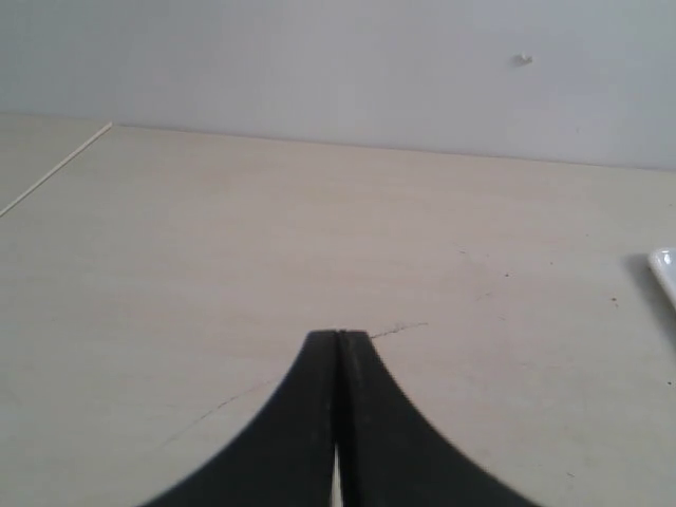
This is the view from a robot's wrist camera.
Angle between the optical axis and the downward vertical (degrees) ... 55
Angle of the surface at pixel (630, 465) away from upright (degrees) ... 90
